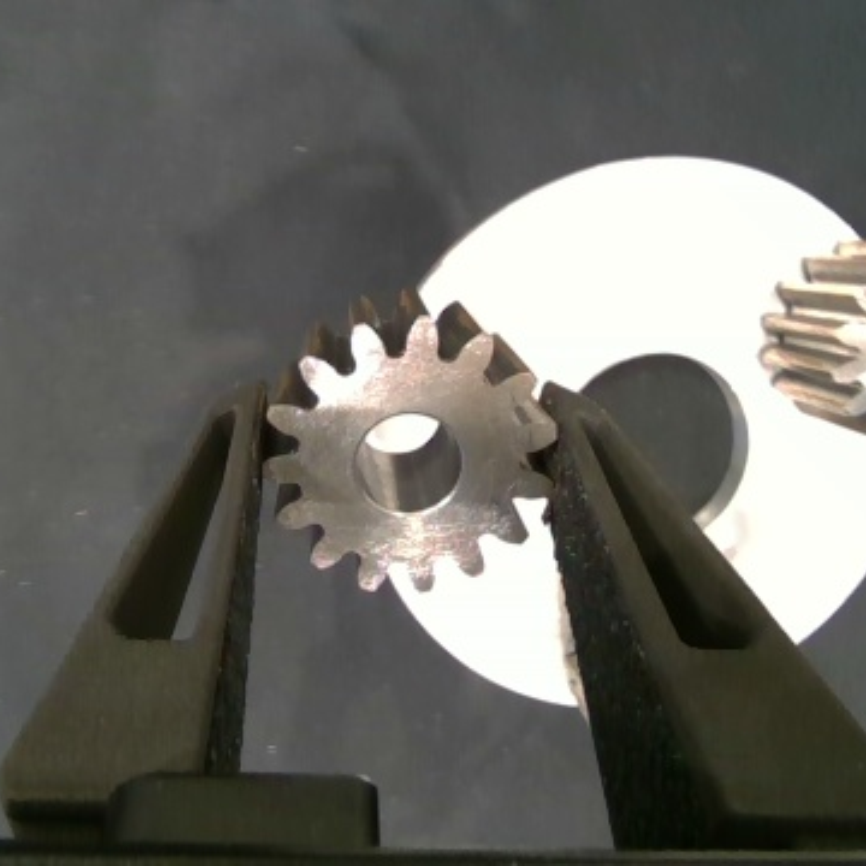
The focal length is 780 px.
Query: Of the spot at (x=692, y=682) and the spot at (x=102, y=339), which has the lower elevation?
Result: the spot at (x=102, y=339)
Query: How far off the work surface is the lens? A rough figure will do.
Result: about 18 cm
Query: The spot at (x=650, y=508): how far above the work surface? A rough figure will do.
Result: about 10 cm
